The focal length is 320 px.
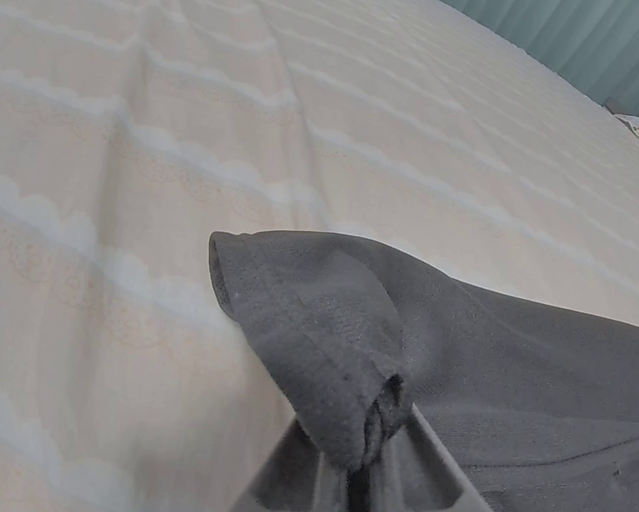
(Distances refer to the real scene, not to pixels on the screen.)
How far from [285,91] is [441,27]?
1.970 ft

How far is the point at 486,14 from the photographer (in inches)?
42.54

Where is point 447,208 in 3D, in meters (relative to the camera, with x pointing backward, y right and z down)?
(-0.216, 0.090, -0.032)

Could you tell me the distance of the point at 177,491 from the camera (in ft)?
0.30

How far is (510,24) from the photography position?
1.08 metres

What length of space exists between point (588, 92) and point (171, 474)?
1.97 m

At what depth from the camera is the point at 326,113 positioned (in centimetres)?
22.9

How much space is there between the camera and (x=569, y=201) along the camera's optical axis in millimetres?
300

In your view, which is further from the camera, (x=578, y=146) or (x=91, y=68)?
(x=578, y=146)

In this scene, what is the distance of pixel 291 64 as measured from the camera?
0.25 meters

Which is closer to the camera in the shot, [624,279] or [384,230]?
[384,230]

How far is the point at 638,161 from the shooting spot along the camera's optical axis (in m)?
0.65

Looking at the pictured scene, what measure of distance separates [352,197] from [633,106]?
2.04 metres

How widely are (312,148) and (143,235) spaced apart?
0.11m

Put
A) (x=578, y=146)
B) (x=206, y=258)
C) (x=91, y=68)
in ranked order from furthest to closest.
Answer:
(x=578, y=146)
(x=91, y=68)
(x=206, y=258)

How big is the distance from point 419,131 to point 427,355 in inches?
7.83

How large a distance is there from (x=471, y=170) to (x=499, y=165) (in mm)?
51

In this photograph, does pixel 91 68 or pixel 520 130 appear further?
pixel 520 130

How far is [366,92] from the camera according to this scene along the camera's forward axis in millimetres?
269

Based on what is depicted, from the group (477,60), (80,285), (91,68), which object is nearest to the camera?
(80,285)

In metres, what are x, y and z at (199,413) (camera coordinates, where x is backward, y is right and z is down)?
(-0.107, -0.042, 0.055)

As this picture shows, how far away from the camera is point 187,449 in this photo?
0.326ft

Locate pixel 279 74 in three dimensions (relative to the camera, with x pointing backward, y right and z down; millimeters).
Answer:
(-233, -34, -142)
